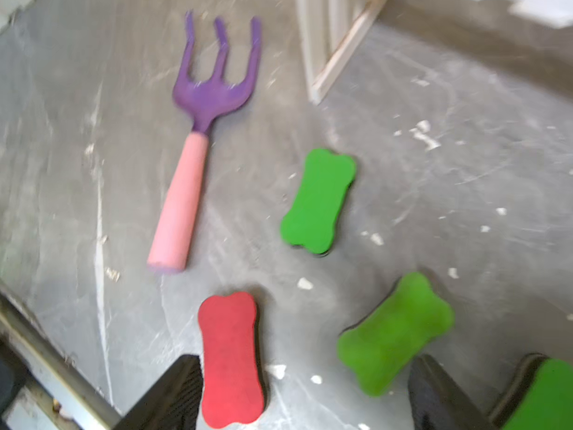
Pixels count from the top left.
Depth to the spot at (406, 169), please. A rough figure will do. about 24 cm
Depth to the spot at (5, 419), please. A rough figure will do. about 24 cm
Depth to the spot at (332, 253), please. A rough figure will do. about 23 cm
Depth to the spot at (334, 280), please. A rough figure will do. about 23 cm
